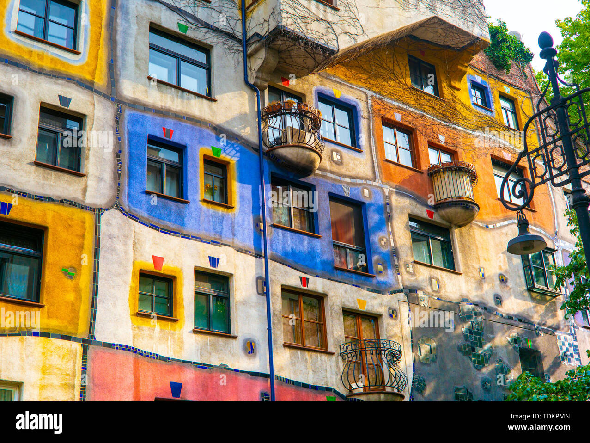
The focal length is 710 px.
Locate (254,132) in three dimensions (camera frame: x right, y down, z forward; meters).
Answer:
(-0.91, -2.03, 16.20)

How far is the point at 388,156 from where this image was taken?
62.2 feet

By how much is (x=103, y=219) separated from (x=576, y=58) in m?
16.2

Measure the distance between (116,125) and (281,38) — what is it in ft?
15.1

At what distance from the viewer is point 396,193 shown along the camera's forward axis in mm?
18305

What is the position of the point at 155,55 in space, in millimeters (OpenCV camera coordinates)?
(-3026, -3592, 15476)

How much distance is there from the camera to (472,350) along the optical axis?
58.1 feet

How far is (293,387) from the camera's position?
14125mm

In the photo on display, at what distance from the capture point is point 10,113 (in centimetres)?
1274

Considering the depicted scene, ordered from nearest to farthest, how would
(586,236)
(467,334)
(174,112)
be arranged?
(586,236), (174,112), (467,334)

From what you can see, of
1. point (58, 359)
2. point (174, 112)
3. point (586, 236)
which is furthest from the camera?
point (174, 112)

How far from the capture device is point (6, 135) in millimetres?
12345

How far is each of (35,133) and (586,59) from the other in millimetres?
16823

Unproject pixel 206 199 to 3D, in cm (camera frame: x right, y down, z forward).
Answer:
(-183, -46, 1469)

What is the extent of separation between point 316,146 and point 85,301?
6733mm

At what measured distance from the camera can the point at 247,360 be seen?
45.0ft

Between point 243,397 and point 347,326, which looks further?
point 347,326

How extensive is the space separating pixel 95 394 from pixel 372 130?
1024cm

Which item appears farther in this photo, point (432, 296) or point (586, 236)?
point (432, 296)

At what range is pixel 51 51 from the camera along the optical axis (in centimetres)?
1363

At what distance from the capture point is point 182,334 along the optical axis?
13041 mm

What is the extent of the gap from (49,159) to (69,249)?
1.83 metres
